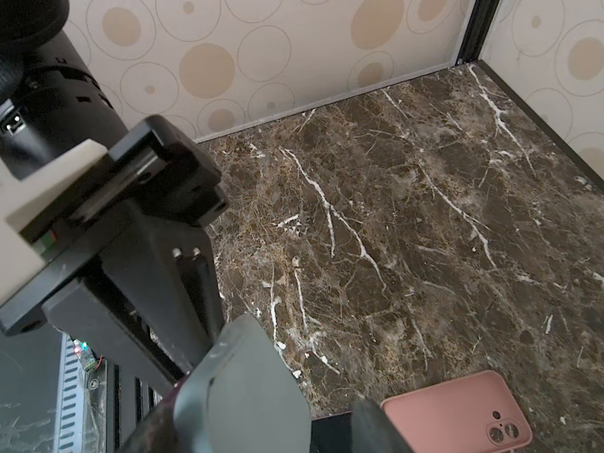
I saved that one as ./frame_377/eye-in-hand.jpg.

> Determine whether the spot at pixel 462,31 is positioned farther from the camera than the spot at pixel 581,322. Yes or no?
yes
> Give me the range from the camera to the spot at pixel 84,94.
5.9 in
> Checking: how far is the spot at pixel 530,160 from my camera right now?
24.2 in
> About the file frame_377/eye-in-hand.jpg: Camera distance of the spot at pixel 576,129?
25.0 in
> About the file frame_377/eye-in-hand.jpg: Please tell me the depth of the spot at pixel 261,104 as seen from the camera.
28.8 in
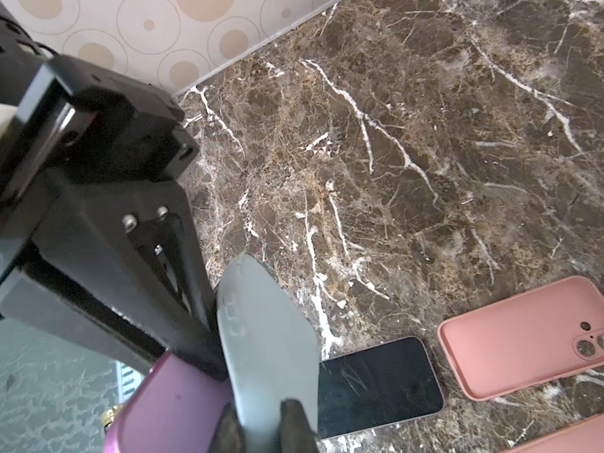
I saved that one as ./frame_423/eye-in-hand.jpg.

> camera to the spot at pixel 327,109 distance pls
20.7 in
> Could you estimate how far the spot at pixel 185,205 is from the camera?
6.0 in
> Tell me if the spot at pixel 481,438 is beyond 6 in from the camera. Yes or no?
yes
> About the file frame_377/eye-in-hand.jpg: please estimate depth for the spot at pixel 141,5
20.3 in
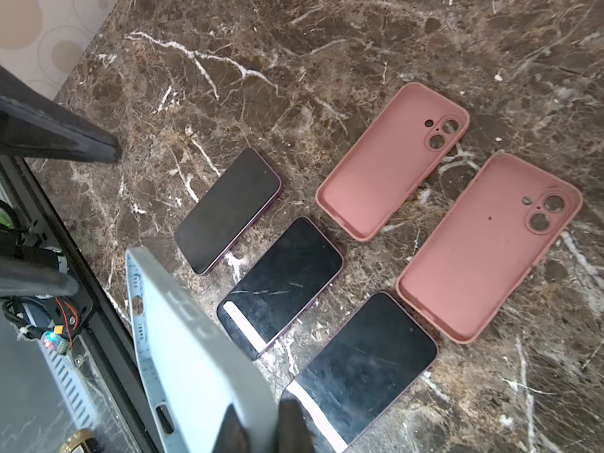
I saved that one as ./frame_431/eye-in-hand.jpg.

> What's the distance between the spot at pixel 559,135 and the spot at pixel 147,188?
17.8 in
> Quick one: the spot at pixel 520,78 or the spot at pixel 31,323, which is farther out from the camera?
the spot at pixel 31,323
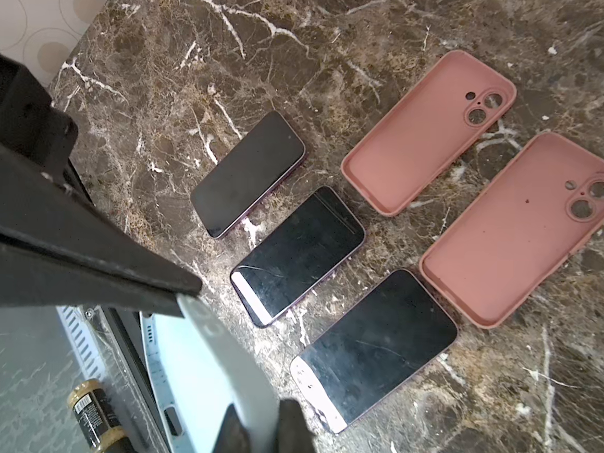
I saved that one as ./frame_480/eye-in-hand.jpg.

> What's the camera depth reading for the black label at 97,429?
14.5 in
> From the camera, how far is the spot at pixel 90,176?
19.2 in
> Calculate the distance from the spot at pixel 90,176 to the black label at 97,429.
12.5 in
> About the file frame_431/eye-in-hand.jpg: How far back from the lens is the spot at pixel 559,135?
12.7 in
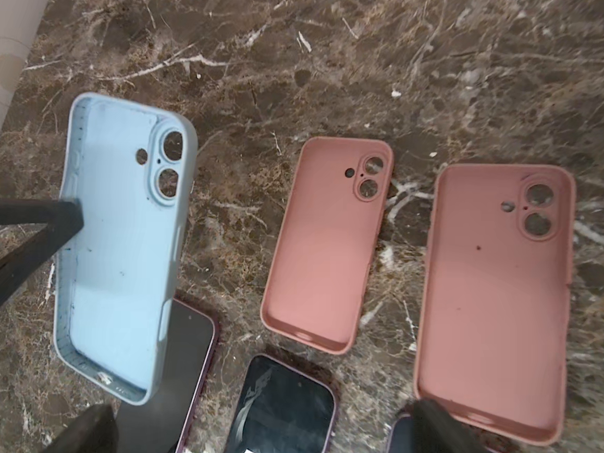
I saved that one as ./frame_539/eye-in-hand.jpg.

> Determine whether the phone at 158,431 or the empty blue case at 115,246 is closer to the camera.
the empty blue case
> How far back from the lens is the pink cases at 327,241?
10.7 in
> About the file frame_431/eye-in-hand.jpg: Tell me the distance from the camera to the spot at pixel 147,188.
18.1 in
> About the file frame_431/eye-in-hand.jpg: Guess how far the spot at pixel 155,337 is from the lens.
7.1 in
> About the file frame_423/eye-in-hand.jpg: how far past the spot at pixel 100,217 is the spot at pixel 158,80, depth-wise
21.4 in
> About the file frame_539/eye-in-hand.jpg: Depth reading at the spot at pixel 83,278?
7.5 in
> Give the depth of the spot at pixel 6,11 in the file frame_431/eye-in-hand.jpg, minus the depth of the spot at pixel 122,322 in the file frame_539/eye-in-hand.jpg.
12.3 in
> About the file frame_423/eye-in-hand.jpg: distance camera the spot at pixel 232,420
3.2 in
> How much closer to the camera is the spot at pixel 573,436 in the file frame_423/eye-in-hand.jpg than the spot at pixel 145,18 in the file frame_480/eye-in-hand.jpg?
6.4 in
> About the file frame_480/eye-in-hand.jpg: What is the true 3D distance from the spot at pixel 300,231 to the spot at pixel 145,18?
16.0 in
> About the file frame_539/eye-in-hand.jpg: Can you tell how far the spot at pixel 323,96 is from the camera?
12.1 in
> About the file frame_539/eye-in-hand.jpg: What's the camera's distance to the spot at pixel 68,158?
6.9 in
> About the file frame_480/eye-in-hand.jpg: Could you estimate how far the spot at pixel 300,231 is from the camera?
14.3 in
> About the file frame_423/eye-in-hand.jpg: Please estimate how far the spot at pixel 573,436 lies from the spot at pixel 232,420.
15.1 in
